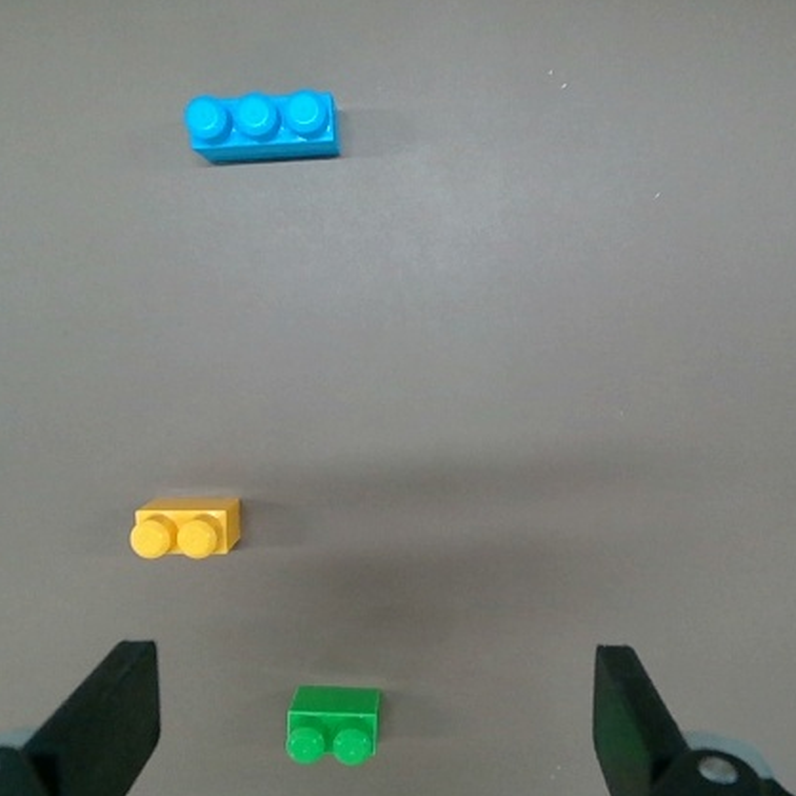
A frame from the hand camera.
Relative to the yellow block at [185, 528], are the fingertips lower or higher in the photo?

Lower.

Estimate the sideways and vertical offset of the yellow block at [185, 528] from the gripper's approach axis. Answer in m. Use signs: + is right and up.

-0.149, -0.063

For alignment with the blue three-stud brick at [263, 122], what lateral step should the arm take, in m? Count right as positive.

-0.093

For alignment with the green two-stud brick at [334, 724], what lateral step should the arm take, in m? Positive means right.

-0.055

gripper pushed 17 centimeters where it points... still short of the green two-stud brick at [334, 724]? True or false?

True.

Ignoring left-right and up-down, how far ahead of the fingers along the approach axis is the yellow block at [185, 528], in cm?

31.7

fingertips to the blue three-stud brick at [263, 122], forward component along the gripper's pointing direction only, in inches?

12.6

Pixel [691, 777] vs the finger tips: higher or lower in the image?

Lower.

